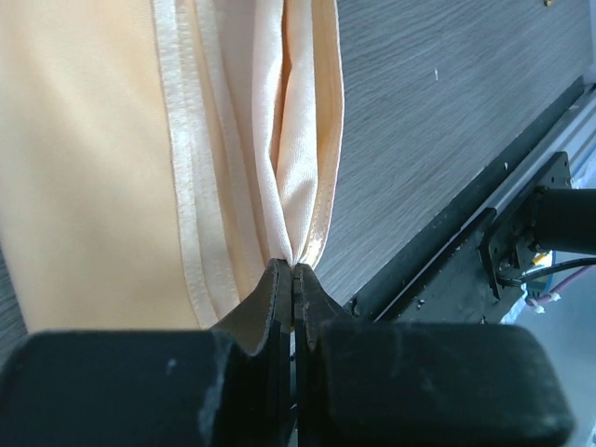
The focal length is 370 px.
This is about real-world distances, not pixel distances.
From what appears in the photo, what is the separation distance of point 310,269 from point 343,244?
0.095 m

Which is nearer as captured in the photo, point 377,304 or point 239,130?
point 239,130

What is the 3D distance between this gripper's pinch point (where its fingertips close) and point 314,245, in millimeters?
15

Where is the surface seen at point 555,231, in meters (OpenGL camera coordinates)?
(0.241, -0.006, -0.340)

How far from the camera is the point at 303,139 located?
147 mm

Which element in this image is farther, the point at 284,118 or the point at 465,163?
the point at 465,163

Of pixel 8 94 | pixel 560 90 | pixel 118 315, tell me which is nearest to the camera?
pixel 8 94

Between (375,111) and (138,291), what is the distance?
0.575ft

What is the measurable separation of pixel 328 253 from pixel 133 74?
136 mm

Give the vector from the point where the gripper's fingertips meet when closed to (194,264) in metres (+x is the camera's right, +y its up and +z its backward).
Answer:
(-0.044, 0.000, -0.016)

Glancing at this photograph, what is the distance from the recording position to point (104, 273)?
0.478 ft

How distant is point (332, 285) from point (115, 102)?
5.89 inches

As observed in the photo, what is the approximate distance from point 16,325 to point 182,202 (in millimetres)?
75

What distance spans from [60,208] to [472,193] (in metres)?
0.337

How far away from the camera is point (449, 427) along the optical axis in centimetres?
2.9

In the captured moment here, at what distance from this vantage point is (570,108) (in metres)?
0.484

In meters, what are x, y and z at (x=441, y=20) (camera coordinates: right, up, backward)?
(0.107, 0.153, -0.271)

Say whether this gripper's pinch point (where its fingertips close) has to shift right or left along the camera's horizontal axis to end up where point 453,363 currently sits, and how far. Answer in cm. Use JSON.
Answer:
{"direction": "right", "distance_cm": 1.7}

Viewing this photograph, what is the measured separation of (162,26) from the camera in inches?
5.97

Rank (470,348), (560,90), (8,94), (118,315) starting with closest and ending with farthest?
1. (470,348)
2. (8,94)
3. (118,315)
4. (560,90)

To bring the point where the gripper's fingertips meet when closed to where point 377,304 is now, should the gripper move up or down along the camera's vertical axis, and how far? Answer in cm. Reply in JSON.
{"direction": "down", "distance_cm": 4.0}

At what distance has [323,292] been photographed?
0.108m

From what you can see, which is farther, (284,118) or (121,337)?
(284,118)

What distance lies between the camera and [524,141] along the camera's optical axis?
0.403 metres

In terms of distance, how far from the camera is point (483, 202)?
356 millimetres

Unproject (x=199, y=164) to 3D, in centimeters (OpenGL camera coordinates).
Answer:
(-4.5, 2.7, -16.4)

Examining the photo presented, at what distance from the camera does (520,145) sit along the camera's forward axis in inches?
15.69
